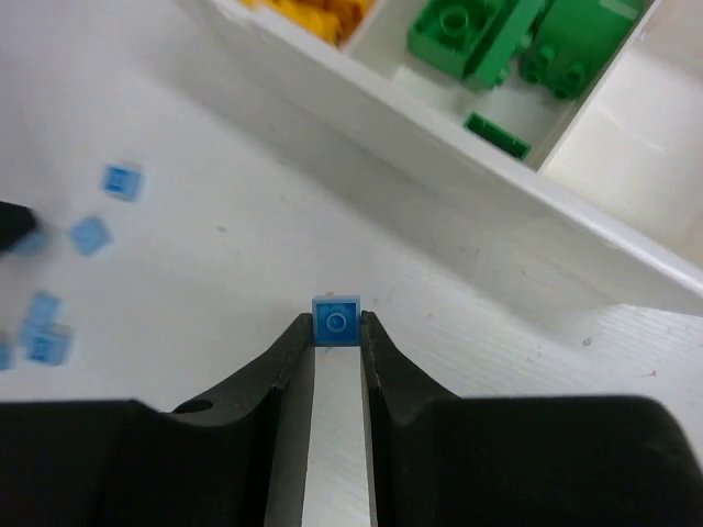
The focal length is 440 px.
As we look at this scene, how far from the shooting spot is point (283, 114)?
23.9cm

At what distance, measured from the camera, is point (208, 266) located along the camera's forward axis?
0.24m

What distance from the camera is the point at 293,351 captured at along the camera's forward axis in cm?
10.9

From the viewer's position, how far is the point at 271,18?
0.467ft

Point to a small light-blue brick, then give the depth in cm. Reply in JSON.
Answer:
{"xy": [336, 322], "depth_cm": 14.6}

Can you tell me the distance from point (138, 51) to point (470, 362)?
259 millimetres

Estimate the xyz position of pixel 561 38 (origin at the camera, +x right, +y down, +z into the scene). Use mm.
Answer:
(88, -97, 182)

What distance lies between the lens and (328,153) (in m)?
0.23

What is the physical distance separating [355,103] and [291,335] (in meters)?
0.09

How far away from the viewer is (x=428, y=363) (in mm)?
217

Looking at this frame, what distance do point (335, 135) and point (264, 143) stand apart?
0.131 ft

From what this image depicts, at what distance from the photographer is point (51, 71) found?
0.26 m

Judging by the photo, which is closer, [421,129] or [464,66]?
[421,129]

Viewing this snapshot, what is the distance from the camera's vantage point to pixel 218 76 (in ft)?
0.81

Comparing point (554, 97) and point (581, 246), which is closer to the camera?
point (581, 246)

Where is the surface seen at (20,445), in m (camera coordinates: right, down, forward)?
(-0.025, 0.013, 0.032)

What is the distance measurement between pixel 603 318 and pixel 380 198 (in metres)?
0.12
